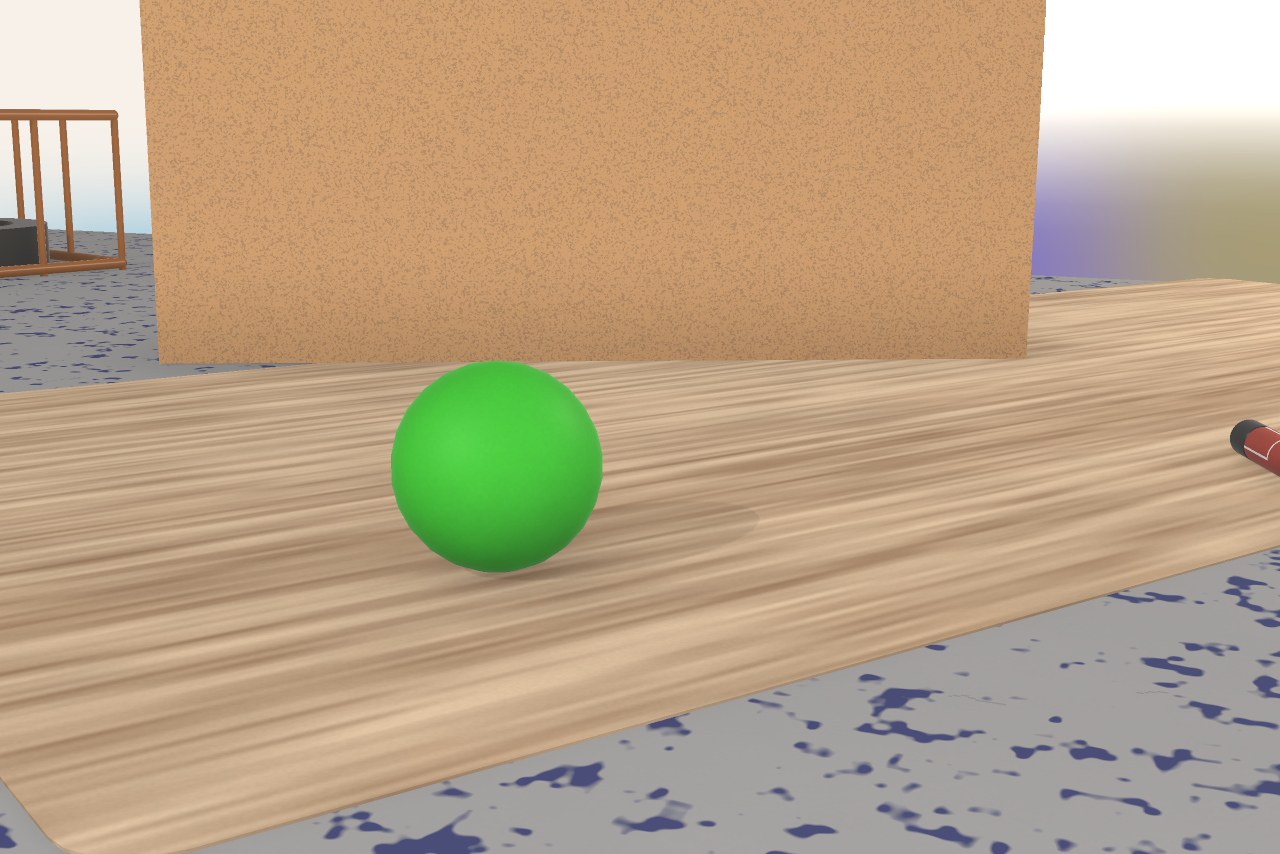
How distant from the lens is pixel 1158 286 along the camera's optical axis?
2.575 feet

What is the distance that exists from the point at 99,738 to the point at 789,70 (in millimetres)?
372

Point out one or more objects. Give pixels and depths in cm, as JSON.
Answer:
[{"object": "ball", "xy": [496, 466], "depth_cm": 27.1}]

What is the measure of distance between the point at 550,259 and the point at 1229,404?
222mm

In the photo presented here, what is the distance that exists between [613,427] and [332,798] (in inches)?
9.33

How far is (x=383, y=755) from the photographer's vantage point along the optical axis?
0.209 metres

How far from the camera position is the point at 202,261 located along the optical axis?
52.0 cm

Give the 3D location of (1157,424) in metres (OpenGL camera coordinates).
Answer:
(0.145, 0.001, -0.436)

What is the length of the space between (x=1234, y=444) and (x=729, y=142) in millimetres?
206

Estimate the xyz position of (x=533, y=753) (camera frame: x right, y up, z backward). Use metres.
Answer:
(-0.014, -0.044, -0.210)

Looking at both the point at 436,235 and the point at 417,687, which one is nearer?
the point at 417,687

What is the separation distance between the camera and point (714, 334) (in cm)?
54.0

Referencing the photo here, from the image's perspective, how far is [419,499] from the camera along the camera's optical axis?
277 millimetres

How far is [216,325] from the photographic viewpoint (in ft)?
1.722

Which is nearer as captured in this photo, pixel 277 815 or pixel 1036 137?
pixel 277 815

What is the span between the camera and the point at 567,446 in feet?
0.909

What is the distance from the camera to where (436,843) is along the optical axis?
18.5 cm

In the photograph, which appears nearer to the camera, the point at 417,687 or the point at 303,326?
the point at 417,687
